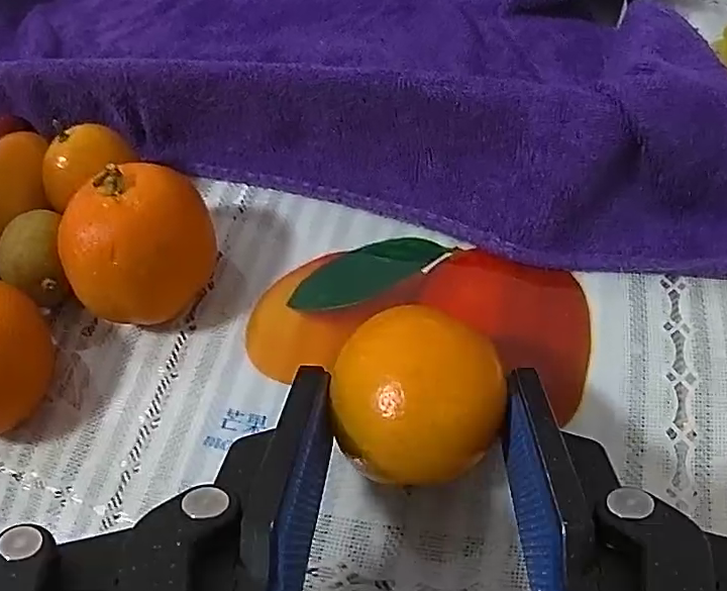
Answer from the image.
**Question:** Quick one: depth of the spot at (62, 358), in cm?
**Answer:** 15.8 cm

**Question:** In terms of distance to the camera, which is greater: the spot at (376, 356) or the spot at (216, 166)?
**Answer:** The spot at (216, 166)

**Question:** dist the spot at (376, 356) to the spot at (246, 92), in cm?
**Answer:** 9.1 cm

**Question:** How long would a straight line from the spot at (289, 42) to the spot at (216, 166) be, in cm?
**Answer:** 7.0 cm

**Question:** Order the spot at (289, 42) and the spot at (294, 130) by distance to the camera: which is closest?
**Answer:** The spot at (294, 130)

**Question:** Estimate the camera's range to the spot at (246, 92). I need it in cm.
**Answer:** 16.3 cm

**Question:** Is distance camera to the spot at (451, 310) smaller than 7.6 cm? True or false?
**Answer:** False

